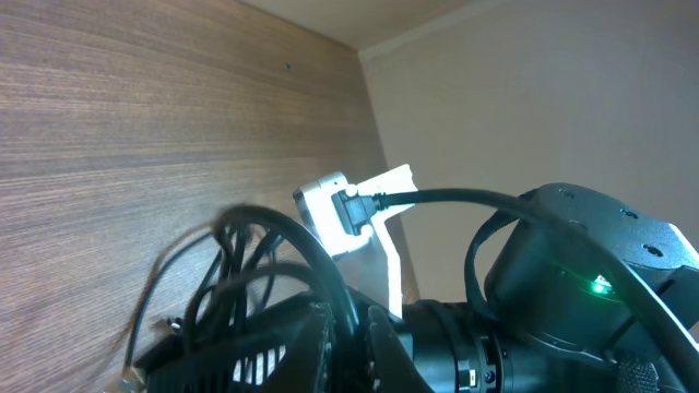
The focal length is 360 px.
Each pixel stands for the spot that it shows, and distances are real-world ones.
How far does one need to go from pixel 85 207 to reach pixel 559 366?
14.43 inches

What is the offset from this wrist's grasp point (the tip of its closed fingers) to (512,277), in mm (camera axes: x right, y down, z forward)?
(74, 3, 64)

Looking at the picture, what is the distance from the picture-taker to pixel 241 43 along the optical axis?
521 mm

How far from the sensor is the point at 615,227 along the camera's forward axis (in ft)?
0.483

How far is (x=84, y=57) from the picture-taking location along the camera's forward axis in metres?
0.328

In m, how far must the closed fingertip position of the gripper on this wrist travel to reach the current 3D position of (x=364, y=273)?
0.080

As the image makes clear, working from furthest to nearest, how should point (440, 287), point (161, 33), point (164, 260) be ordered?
point (440, 287) → point (161, 33) → point (164, 260)

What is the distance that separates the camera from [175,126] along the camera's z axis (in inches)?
15.66

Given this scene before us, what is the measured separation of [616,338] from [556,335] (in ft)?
0.080

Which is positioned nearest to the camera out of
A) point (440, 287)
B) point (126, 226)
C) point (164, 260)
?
point (126, 226)

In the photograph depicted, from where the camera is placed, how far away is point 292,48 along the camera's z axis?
0.635 m

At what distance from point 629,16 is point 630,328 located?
0.771m

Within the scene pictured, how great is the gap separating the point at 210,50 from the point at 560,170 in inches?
27.91

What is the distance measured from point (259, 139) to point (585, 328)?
17.90 inches

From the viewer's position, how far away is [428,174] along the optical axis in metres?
0.875

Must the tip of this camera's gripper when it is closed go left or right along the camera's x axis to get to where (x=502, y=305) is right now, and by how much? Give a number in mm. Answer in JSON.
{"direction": "right", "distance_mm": 73}

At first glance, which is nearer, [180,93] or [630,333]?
[630,333]

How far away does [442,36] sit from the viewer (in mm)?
811

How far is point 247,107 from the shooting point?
50.6cm

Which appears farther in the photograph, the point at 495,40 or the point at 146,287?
the point at 495,40

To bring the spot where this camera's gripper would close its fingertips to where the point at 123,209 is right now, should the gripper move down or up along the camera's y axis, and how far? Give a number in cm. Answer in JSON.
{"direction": "up", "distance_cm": 2.3}

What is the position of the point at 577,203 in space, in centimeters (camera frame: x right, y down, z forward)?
(10.2, 0.3, 15.8)

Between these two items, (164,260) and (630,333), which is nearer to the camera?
(630,333)

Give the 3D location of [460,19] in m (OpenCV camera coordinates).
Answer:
(0.246, -0.400, 0.789)

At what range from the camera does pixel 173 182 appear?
383mm

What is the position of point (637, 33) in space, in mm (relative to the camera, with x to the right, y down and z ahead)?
(543, -311, 663)

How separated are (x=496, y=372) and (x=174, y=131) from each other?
384 mm
